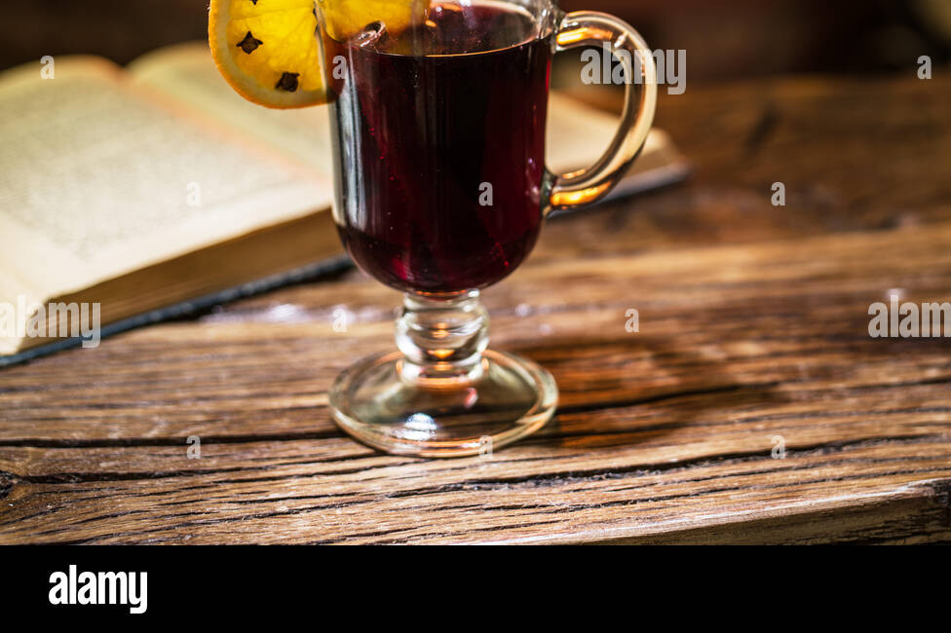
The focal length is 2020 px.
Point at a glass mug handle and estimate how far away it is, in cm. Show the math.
Location: (631, 117)
Opposite edges: (590, 203), (619, 18)
Size in pixels = sqrt((619 - 590)^2 + (203 - 18)^2) = 187 px
Physical size ≈ 5.5 cm
Distance = focal length * physical size / size in pixels = 2020 * 5.5 / 187 = 59.4 cm
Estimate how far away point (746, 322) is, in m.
0.636
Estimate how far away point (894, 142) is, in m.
0.796
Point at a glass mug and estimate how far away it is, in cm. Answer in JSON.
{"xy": [456, 169], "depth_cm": 56.3}
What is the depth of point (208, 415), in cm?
57.5
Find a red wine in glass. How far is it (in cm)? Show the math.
Location: (439, 146)
Opposite edges: (425, 290), (457, 4)
Size in pixels = sqrt((457 - 425)^2 + (290 - 4)^2) = 288 px
Physical size ≈ 8.1 cm
Distance = focal length * physical size / size in pixels = 2020 * 8.1 / 288 = 56.8 cm
